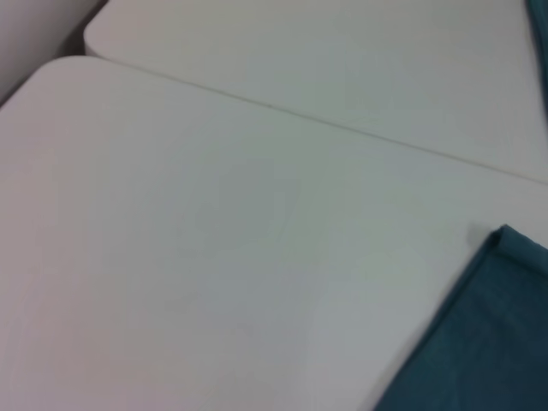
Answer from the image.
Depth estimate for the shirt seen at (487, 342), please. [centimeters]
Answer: Roughly 24.4 cm from the viewpoint.
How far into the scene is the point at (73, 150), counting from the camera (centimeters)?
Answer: I'd say 27.6 cm.
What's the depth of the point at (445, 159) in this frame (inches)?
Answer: About 12.9 in.
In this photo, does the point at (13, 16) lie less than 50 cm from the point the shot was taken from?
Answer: yes
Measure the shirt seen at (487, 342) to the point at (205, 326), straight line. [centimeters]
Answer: Roughly 13.0 cm in a straight line.
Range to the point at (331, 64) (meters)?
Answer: Maybe 0.375 m.
